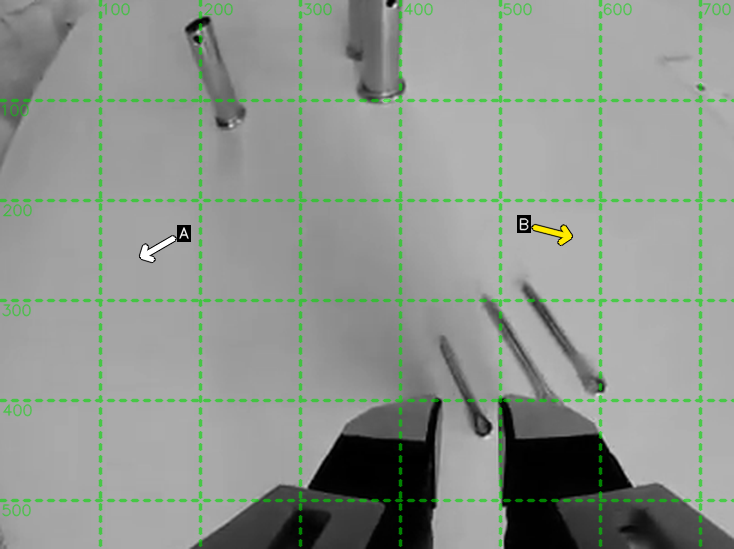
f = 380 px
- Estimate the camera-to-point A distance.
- 16.3 cm.
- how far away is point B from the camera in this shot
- 14.9 cm.
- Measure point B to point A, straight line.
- 19.7 cm.
